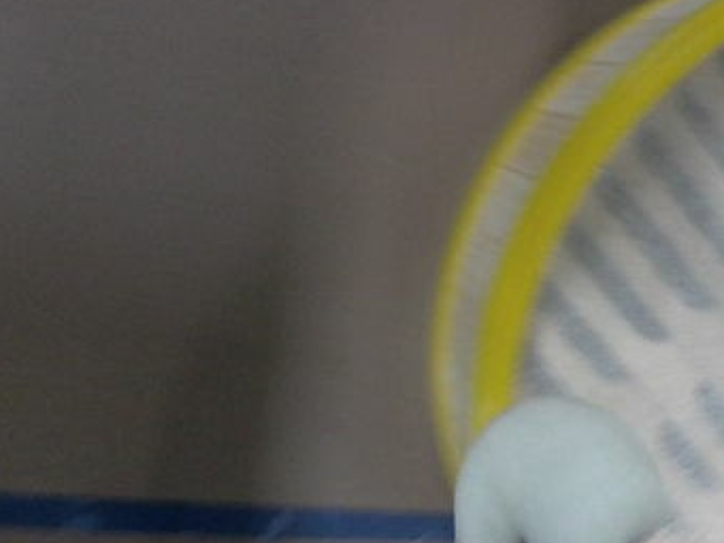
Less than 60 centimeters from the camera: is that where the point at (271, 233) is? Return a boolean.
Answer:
true
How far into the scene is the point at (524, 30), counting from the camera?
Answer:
I'd say 25.8 centimeters.
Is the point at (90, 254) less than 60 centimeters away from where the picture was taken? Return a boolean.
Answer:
true
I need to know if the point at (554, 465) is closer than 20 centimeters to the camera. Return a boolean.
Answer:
true
